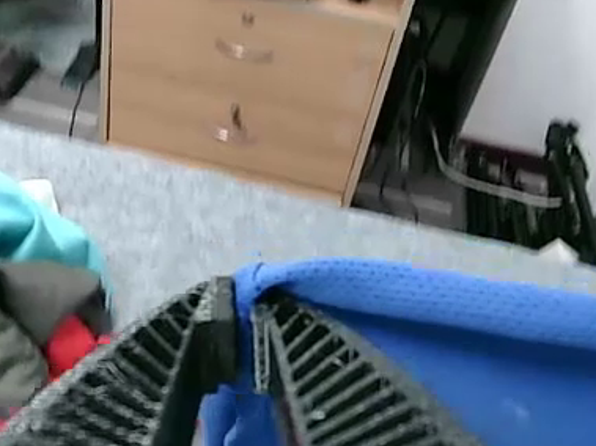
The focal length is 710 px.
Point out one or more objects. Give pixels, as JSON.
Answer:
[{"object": "dark garment", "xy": [3, 330]}]

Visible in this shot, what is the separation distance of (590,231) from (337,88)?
2.032ft

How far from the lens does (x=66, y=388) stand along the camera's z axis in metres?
0.095

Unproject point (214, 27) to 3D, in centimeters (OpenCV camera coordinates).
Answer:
(-14.4, -33.9, 121.4)

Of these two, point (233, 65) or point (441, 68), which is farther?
point (441, 68)

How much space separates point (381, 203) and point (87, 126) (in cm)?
71.6

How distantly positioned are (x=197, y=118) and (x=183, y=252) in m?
0.860

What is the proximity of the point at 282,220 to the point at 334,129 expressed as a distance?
30.59 inches

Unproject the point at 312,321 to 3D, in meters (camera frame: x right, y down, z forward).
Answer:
(0.002, 0.016, 0.116)

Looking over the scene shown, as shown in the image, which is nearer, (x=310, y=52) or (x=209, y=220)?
(x=209, y=220)

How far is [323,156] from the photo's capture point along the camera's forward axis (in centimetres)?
137.9

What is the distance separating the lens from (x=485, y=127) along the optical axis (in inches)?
70.70

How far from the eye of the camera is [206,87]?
1305 mm

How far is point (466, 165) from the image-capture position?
5.843ft

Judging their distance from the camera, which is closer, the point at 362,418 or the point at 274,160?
the point at 362,418

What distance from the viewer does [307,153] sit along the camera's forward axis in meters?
1.379

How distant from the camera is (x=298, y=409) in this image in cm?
9.4

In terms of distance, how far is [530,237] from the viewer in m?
1.596
